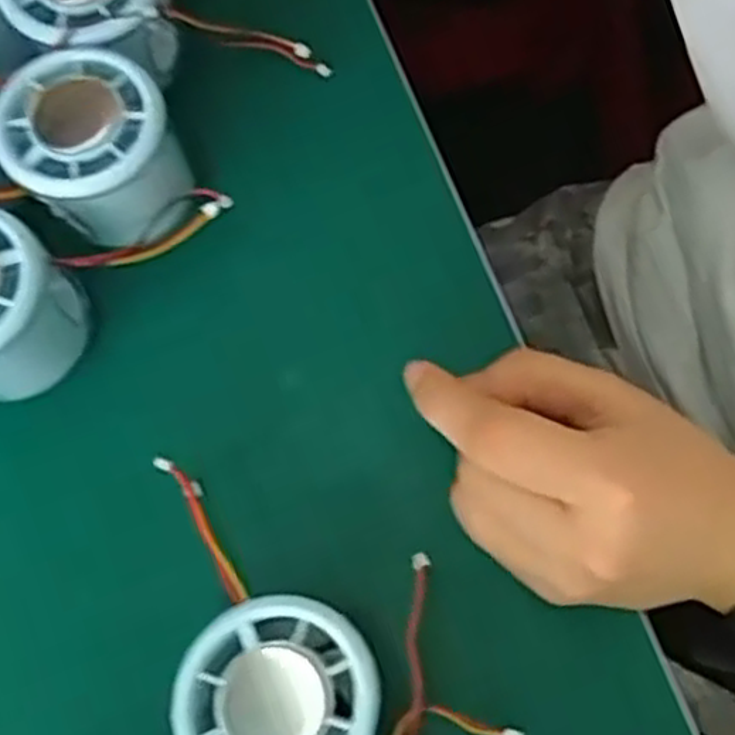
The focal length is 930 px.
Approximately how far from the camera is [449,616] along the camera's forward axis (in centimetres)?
33.8

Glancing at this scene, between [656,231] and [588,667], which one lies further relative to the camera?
[656,231]

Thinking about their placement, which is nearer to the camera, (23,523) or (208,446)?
(208,446)

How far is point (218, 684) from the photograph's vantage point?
0.924ft

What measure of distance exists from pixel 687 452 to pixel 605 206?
257mm

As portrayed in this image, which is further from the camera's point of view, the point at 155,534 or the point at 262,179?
the point at 155,534

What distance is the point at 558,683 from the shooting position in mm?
327

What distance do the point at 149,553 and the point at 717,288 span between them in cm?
29.1

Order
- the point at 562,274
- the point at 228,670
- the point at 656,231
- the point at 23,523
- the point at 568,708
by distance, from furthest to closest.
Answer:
the point at 562,274 > the point at 656,231 > the point at 23,523 > the point at 568,708 > the point at 228,670

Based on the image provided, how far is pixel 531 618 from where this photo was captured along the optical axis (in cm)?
33.4

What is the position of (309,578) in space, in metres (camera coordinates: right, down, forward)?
(-0.020, 0.075, 0.344)

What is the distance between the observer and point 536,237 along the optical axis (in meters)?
0.56

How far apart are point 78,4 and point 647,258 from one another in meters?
0.30

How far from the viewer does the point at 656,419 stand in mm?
301

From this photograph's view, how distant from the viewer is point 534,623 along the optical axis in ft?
1.09

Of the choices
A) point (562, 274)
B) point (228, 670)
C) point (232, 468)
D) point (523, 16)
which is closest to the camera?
point (228, 670)

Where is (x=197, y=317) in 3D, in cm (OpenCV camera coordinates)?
(-6.4, -1.9, 36.5)

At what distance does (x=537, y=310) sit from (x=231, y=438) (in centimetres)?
24.2

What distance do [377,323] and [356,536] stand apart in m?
0.08

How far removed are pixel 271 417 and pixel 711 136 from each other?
26.8cm

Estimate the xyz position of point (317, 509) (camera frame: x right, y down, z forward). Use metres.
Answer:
(-0.017, 0.052, 0.355)

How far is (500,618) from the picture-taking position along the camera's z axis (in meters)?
0.34

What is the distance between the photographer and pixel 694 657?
0.34m
